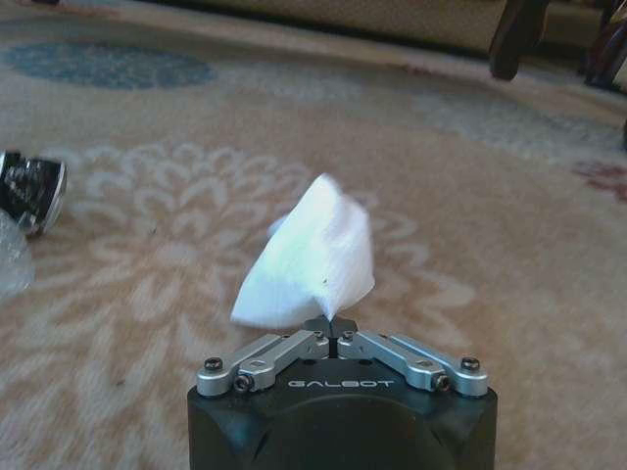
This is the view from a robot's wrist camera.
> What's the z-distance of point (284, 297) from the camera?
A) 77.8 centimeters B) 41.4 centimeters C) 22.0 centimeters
C
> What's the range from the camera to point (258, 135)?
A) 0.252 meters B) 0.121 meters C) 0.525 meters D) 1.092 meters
C
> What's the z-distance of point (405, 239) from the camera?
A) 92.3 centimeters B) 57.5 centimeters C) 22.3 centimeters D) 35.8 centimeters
D
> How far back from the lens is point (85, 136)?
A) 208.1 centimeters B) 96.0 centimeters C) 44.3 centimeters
C
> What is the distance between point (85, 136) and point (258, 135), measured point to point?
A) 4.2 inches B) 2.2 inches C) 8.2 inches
C
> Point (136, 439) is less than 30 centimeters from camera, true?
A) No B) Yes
B
